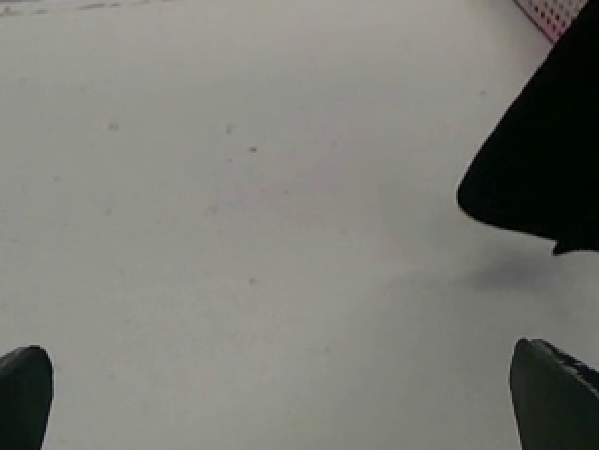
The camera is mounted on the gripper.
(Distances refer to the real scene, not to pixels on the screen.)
How far does the point at column 448, row 382 sit from the point at column 382, row 432? Answer: Around 6.4 cm.
How far off is the point at column 238, row 237 from whoever took this picture? Answer: Around 56.8 cm.
When you look at this picture and think about how far things are from the camera, which would you say is nearer, the point at column 384, row 5 or the point at column 349, row 138? Answer: The point at column 349, row 138.
How far would I have to move to get from the point at column 349, row 138 to the point at column 275, row 160 in a straight line? Answer: Around 7.4 cm.
How far does the point at column 384, row 5 sit from the point at column 232, row 152? Answer: Around 27.6 cm.
What's the z-distance of the point at column 382, row 432 from the camera? Answer: Around 49.5 cm.
Is the point at column 232, row 152 located more distant from the camera compared to the point at column 448, row 382? Answer: Yes.
